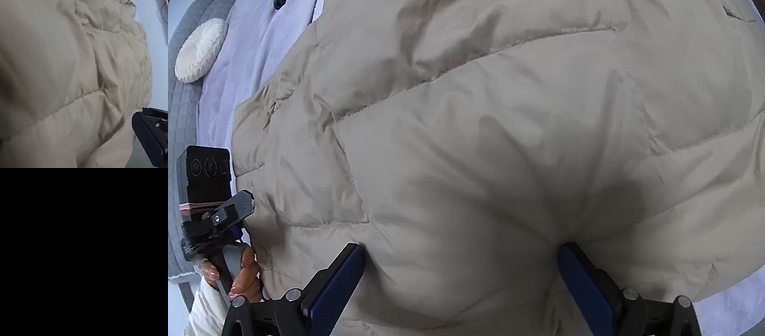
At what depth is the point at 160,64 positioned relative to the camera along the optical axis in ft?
4.51

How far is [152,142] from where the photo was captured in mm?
78

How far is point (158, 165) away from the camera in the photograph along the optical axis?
0.218ft

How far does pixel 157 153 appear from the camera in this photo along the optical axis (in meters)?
0.07

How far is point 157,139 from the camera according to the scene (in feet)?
0.24

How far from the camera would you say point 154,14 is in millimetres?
1265
